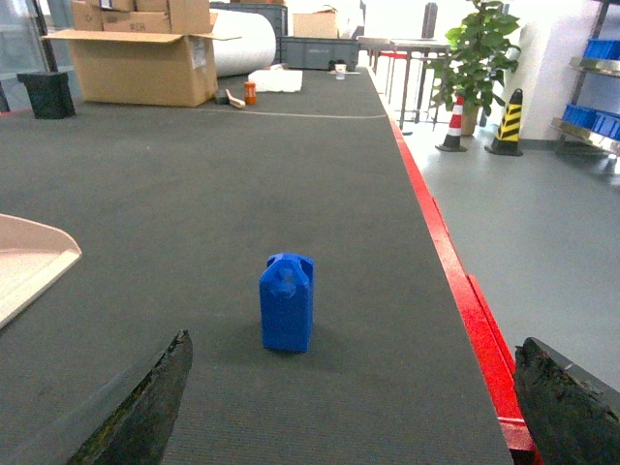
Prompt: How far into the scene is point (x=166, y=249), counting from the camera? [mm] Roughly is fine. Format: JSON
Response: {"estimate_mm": 563}

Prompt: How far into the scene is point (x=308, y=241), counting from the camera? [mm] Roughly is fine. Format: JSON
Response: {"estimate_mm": 593}

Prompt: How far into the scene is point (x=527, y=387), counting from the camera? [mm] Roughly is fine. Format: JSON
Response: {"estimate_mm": 93}

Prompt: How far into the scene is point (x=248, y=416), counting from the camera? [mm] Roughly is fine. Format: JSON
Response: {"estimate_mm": 320}

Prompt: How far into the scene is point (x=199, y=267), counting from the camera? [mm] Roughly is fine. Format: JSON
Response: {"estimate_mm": 519}

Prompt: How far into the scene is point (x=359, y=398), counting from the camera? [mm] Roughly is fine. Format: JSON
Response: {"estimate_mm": 337}

